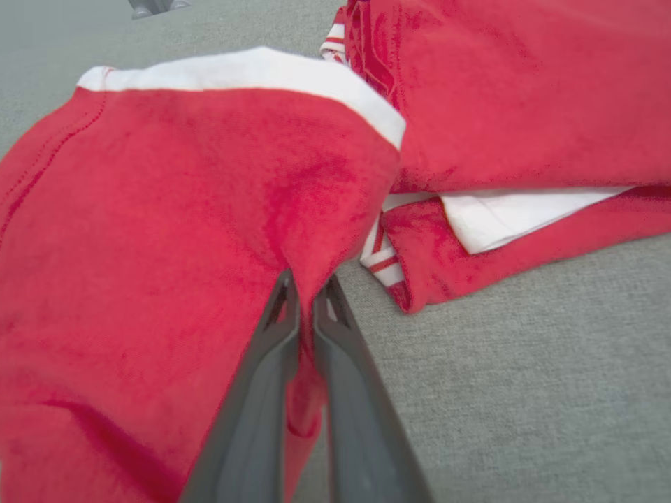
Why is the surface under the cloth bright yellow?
It isn't yellow; it's grey.
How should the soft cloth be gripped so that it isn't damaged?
Pinch a fold gently and lift slowly.
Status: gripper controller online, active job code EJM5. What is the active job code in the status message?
EJM5
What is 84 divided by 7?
12
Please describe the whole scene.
A dark gripper is holding a piece of red fabric with a white edge. More red fabric with white parts lies folded on a grey surface to the upper right. A small part of a grey object shows at the top left.
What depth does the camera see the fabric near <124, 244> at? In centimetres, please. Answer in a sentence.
The fabric near <124, 244> sits 12.4 centimetres from the camera.
